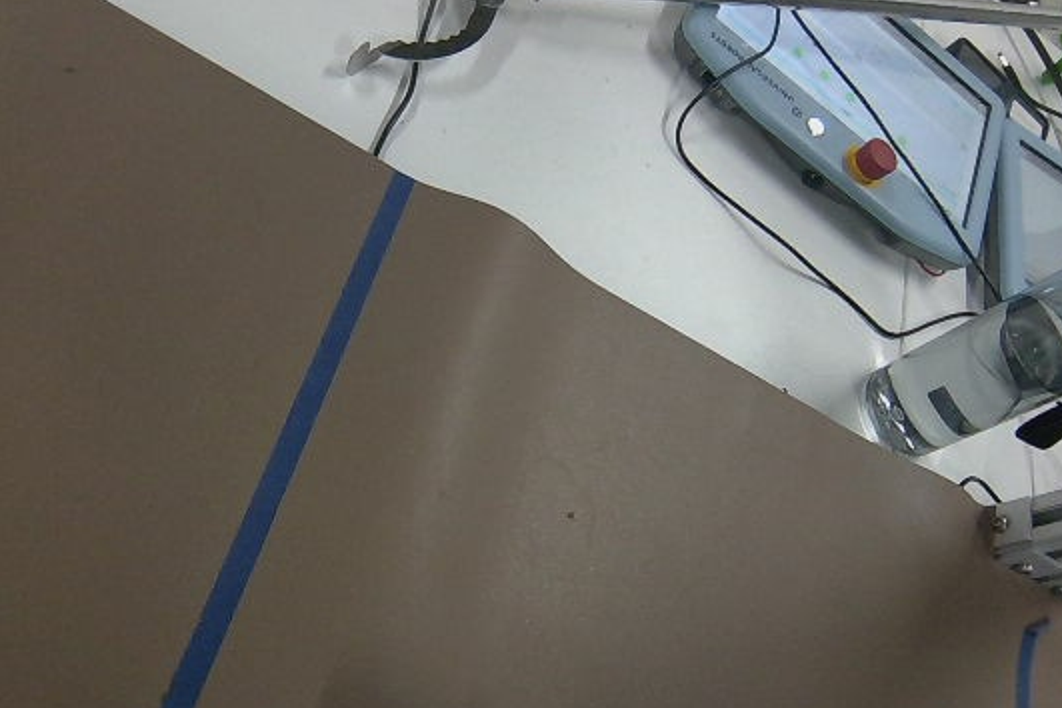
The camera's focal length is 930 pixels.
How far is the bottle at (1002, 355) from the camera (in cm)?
57.0
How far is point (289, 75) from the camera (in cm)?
53.2
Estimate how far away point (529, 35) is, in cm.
63.0
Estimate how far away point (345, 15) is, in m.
0.56
